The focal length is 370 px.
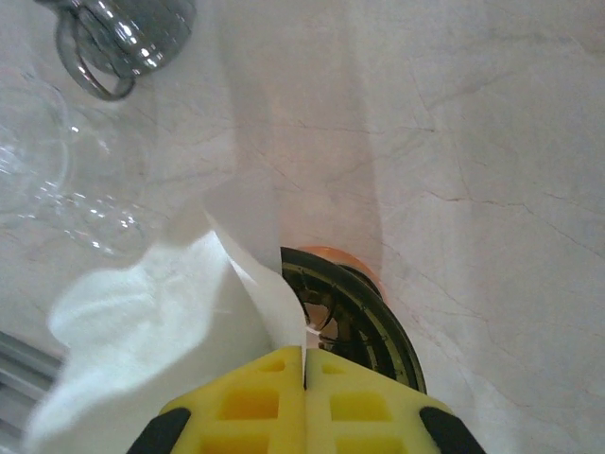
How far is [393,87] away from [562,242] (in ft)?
0.538

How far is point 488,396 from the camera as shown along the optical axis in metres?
0.262

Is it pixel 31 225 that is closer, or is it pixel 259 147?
pixel 259 147

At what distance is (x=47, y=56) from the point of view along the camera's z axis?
0.333 meters

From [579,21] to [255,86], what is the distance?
23.8cm

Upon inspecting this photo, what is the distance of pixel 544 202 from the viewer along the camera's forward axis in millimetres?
260

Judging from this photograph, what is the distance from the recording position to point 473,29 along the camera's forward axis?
272 millimetres

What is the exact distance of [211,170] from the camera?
30.3cm

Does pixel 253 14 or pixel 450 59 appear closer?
pixel 450 59

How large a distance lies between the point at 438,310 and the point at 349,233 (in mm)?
86

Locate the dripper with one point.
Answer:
[364,322]

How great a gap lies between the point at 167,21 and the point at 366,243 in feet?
0.734

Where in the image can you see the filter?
(161, 322)

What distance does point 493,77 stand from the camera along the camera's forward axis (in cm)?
26.9

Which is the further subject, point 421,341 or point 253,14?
point 253,14

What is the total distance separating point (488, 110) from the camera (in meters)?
0.269

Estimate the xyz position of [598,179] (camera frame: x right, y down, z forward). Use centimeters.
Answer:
(20.8, -3.4, 25.5)

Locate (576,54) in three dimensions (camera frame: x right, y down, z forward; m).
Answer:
(0.196, -0.123, 0.260)

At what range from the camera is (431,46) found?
27.7 cm
